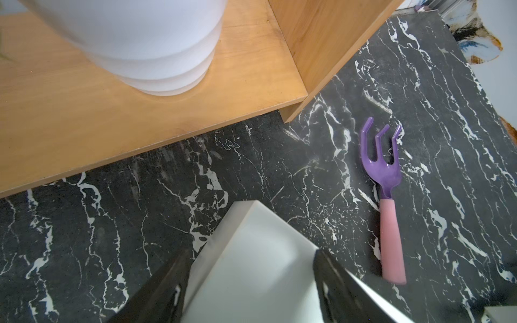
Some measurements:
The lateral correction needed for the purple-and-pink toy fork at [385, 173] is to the right.
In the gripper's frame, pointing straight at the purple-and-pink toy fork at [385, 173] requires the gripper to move down.
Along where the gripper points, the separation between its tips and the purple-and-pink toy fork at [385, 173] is 16.7cm.
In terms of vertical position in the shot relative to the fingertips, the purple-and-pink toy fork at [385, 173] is further up.
